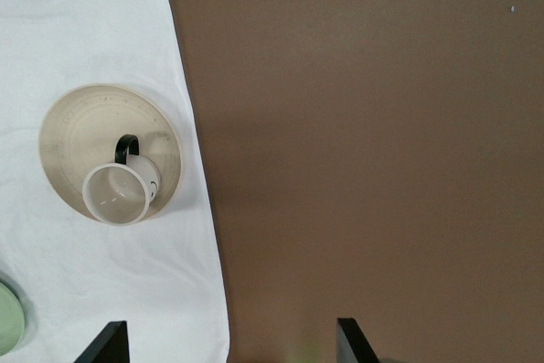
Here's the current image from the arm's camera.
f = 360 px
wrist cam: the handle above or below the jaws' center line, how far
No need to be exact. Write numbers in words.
Nine centimetres up
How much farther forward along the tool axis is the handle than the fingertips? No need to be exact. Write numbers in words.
Thirty-seven centimetres
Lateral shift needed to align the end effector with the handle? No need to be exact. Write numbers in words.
Seventeen centimetres to the left
